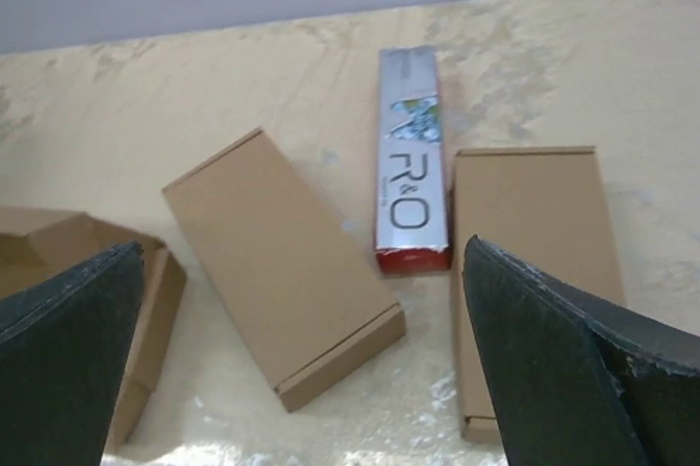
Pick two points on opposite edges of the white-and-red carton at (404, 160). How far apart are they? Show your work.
Real size ≈ 4.7 cm
Endpoints: (376, 160), (442, 160)
Size in the image = 442 - 376 = 66 px
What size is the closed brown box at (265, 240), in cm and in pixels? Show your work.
Real size ≈ 18.6 cm
Endpoints: (210, 157), (352, 370)
Size in the image = sqrt((352 - 210)^2 + (370 - 157)^2) = 256 px
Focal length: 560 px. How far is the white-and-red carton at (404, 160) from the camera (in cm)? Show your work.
Depth = focal length * real size / size in the image = 560 * 4.7 / 66 = 39.9 cm
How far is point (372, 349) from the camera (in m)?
0.359
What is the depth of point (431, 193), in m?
0.383
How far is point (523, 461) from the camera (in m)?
0.108
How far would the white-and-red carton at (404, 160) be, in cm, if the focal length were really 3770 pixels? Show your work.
Depth = focal length * real size / size in the image = 3770 * 4.7 / 66 = 268.5 cm
